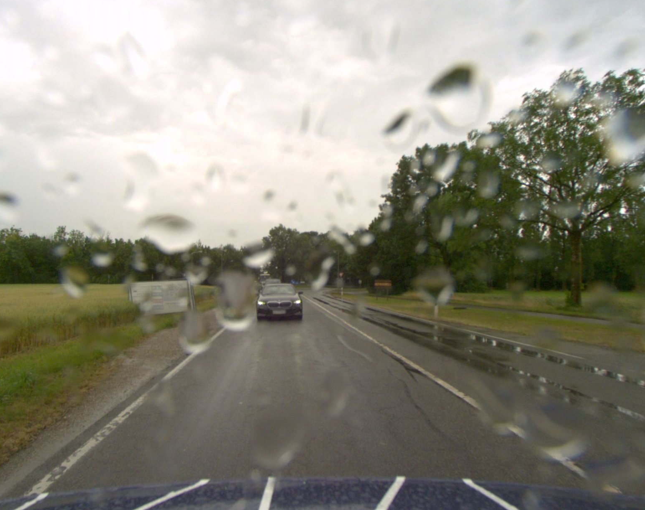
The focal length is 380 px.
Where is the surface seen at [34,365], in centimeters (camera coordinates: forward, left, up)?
(710, 605, -230)

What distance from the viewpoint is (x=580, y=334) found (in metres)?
13.6

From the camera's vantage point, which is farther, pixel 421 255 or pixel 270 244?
pixel 270 244

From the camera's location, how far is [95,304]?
15.2 m

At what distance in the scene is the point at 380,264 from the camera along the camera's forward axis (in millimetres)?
46788

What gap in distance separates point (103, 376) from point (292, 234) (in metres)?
68.5

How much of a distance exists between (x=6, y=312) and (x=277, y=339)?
9.56 m

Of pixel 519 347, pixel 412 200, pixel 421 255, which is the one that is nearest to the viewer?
pixel 519 347

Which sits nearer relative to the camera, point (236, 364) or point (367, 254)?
point (236, 364)

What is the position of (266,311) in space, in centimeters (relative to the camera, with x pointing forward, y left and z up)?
(1472, 227, -224)

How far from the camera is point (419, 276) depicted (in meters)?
46.0

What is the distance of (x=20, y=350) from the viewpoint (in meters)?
9.05

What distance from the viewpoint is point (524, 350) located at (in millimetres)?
9900

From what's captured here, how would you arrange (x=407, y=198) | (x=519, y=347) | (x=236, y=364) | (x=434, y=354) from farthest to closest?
(x=407, y=198), (x=519, y=347), (x=434, y=354), (x=236, y=364)

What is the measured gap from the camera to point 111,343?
9.24 metres

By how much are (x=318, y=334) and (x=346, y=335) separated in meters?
0.86

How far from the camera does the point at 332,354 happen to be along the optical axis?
843cm

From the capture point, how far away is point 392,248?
41.6 m

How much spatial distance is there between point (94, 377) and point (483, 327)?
12.8 m

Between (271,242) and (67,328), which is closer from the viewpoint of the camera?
(67,328)

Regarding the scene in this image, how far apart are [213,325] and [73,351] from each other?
23.3 feet

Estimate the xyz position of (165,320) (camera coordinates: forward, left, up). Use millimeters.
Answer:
(16781, 7390, -3011)

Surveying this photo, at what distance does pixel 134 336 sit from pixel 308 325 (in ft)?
19.8
